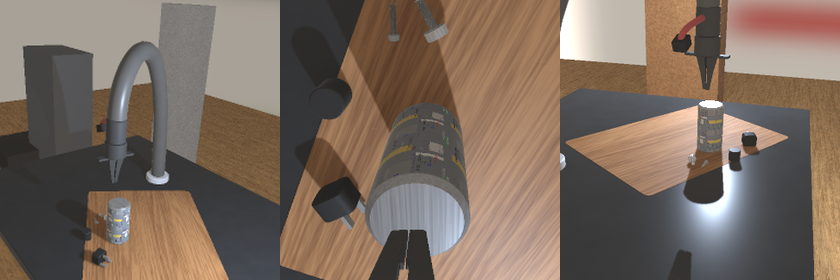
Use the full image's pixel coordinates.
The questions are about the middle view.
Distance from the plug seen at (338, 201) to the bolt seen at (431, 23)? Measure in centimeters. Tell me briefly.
Best guess: 18.2 centimeters.
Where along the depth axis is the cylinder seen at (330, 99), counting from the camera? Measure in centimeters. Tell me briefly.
It's 27.7 centimeters away.
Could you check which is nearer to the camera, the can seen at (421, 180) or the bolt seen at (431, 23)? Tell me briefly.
The closer one is the can.
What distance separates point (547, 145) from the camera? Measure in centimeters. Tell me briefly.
Looks like 31.3 centimeters.
